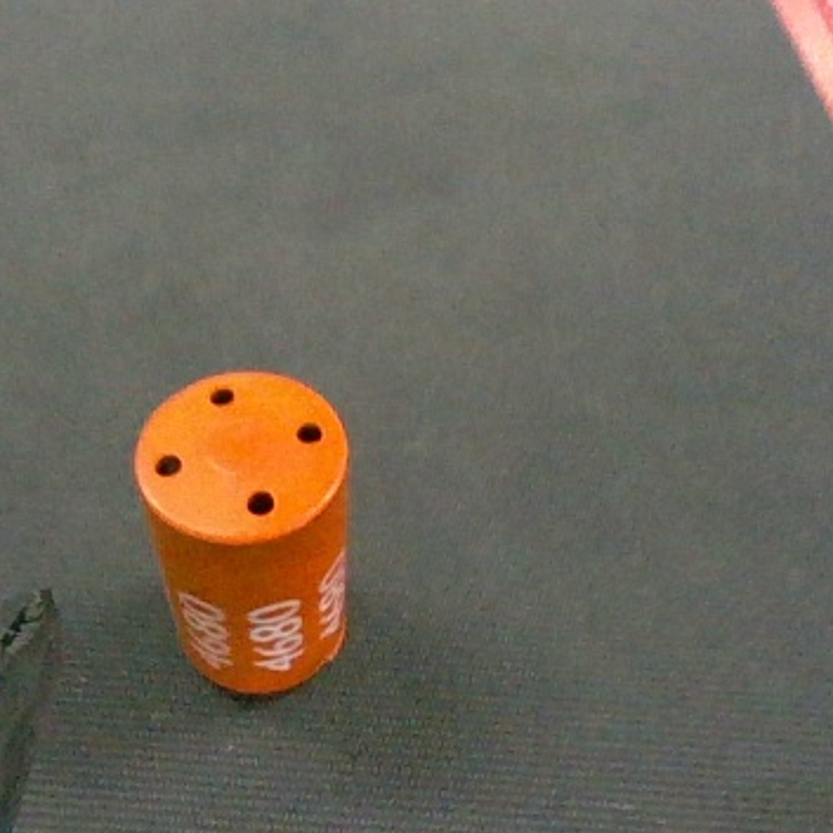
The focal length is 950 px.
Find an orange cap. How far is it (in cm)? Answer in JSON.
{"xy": [241, 456], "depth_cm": 19.5}
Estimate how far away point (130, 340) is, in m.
0.33
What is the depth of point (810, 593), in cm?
26.5
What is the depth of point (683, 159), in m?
0.41
